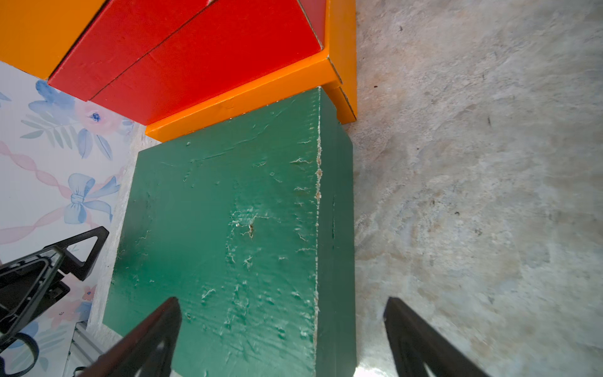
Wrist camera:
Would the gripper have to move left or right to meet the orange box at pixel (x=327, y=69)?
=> Right.
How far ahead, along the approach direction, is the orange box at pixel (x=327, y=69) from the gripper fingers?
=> About 17 centimetres.
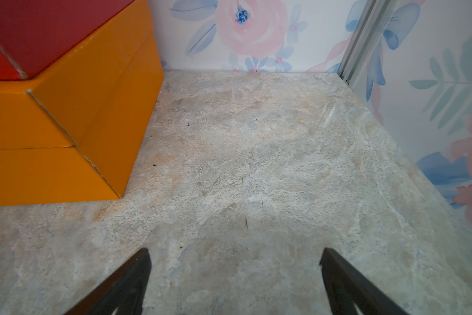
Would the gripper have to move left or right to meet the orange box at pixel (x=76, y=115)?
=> Left.
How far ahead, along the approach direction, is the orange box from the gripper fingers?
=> About 6 centimetres.
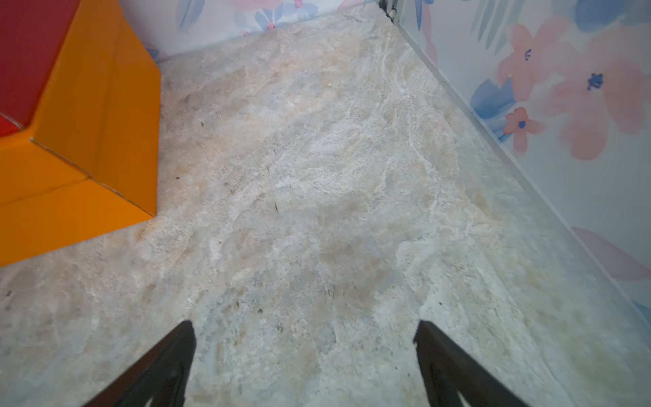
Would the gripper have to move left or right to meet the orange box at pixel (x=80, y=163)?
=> Left.
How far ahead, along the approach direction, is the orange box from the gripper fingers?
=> About 10 centimetres.
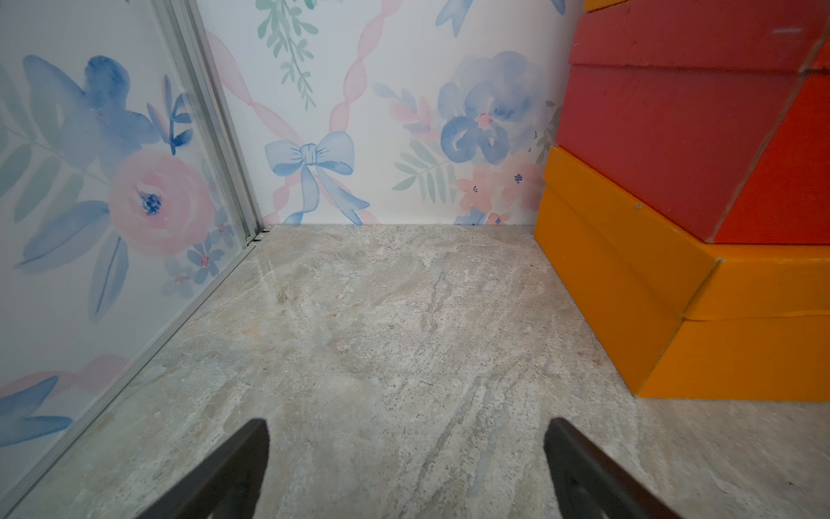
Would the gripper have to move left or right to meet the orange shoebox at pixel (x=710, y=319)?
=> Right.
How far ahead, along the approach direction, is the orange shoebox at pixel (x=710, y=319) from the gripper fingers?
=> About 8 centimetres.
